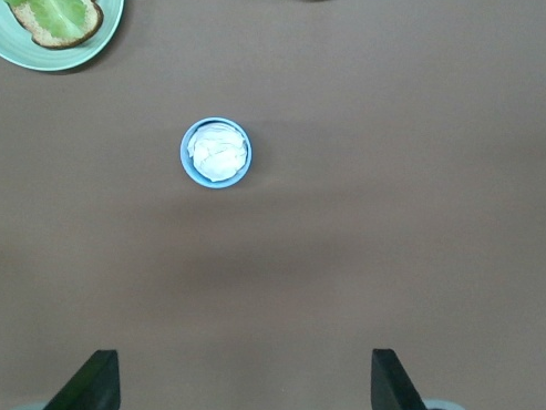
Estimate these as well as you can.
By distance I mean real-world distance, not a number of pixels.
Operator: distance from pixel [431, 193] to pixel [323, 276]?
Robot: 193 millimetres.
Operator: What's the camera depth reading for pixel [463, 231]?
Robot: 617 millimetres.
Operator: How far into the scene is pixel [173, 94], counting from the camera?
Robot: 559 millimetres.
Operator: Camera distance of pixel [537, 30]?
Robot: 552 millimetres.
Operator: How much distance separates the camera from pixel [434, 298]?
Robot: 642 millimetres.
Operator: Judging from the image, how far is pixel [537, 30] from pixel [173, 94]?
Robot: 484 millimetres.
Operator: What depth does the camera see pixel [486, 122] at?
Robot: 580 millimetres.
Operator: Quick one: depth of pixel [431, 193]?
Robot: 602 millimetres.
